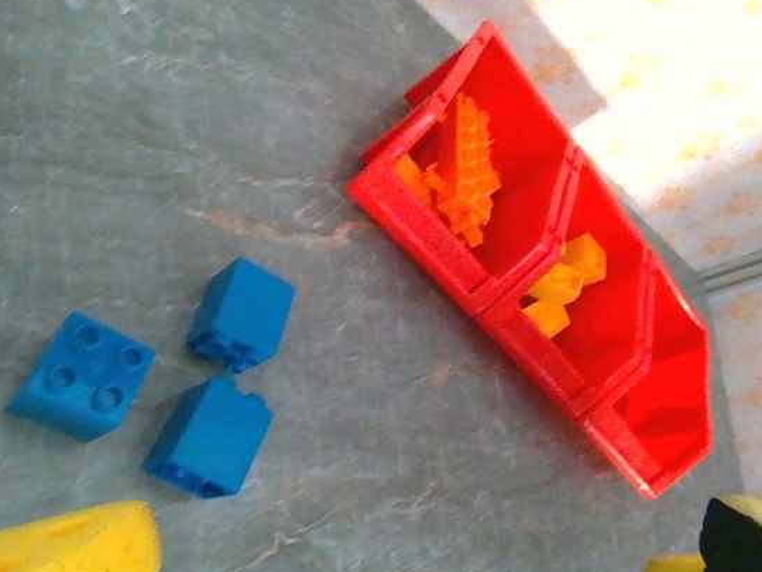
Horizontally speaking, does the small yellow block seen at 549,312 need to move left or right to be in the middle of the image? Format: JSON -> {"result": "left"}
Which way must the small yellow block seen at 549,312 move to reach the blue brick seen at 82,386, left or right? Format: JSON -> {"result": "left"}
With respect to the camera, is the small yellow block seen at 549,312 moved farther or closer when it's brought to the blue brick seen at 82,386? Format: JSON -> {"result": "closer"}
